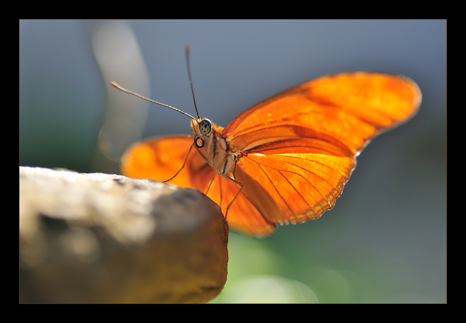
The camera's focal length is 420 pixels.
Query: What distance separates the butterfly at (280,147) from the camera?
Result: ~8.7 cm
